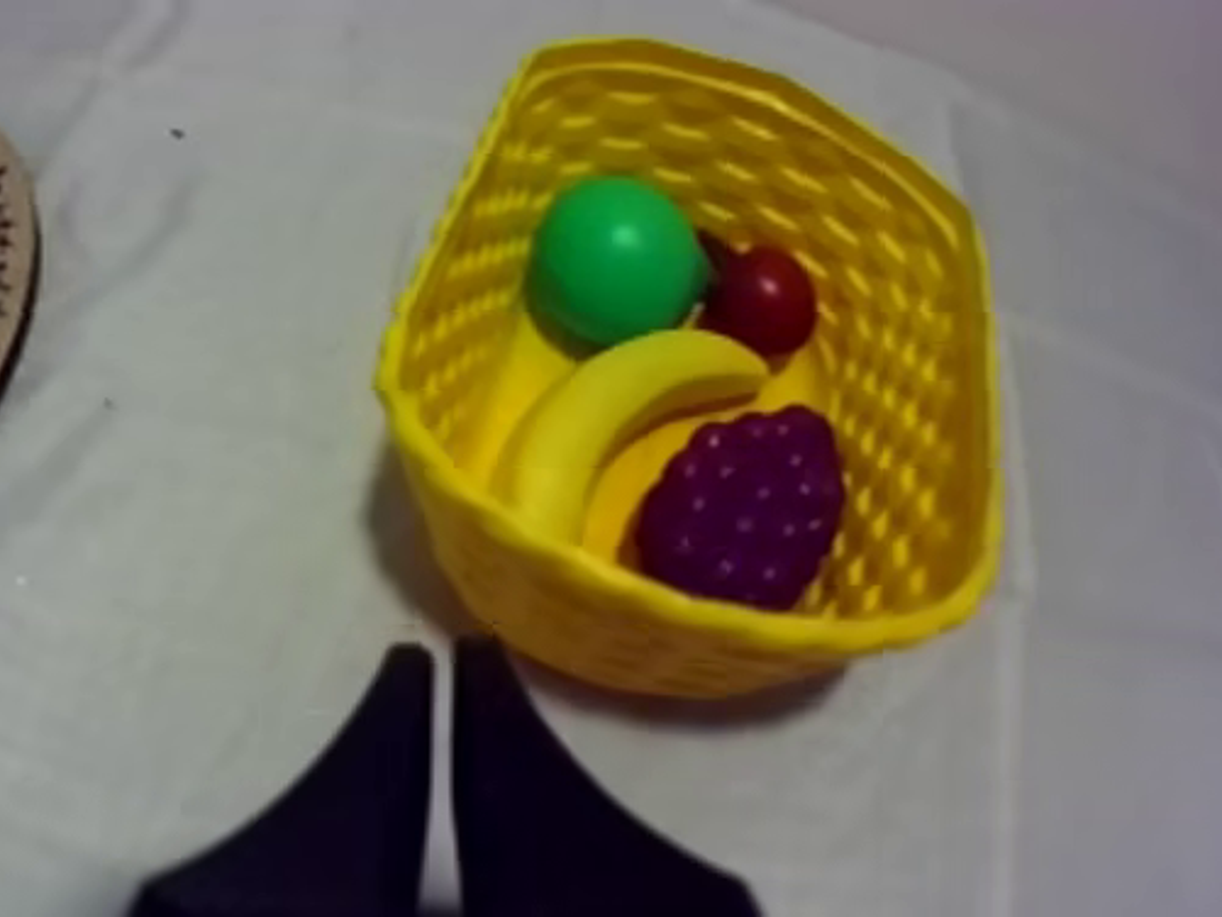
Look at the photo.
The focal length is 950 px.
Question: Can I get the width of the small red fruit @ (762,296)? Tell me briefly.
Answer: 4.3 centimeters, roughly.

Question: Please give distance of the banana @ (623,403) from the green round fruit @ (615,259). Tell me briefly.
Answer: Straight line: 5.5 centimeters.

Question: Can you tell me whether the yellow basket or the small red fruit @ (762,296) is closer to the camera? Tell me briefly.
Answer: The yellow basket, I think.

